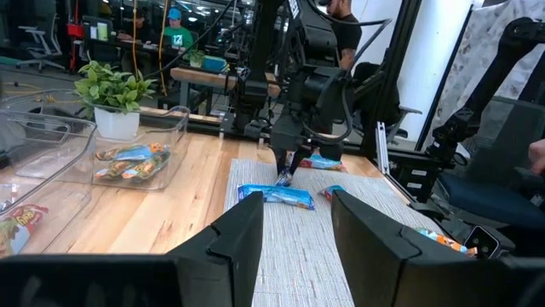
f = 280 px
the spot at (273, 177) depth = 570 mm
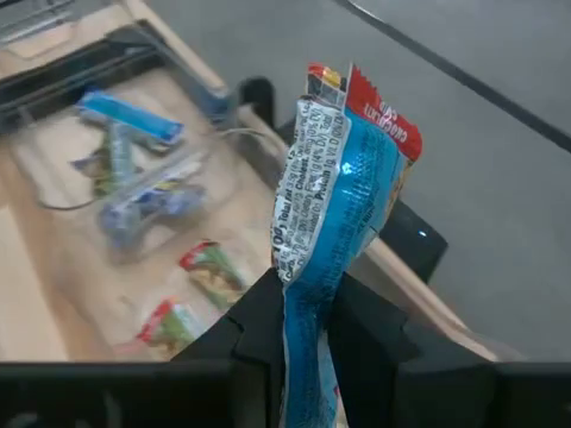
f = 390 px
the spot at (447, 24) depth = 1897 mm
